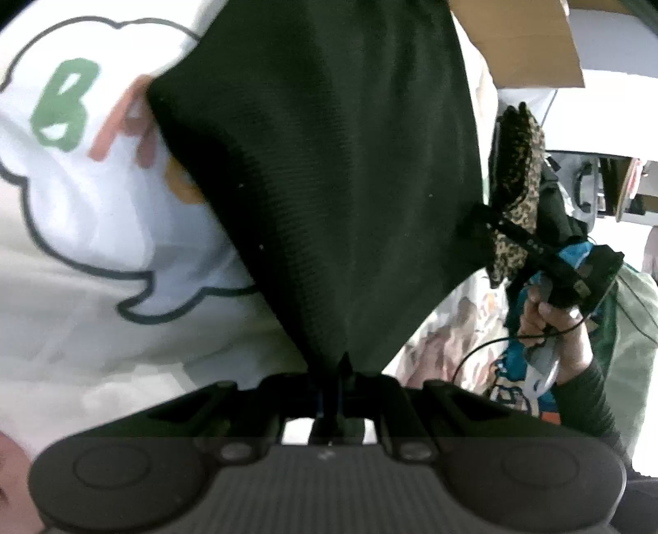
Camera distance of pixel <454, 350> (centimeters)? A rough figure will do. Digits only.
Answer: 38
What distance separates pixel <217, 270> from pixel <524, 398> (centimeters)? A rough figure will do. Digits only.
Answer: 63
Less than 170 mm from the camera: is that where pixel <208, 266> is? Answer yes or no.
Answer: Yes.
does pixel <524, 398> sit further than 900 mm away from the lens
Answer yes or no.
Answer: No.
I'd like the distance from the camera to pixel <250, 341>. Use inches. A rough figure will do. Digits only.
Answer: 6
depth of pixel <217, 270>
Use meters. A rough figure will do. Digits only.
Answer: 0.13
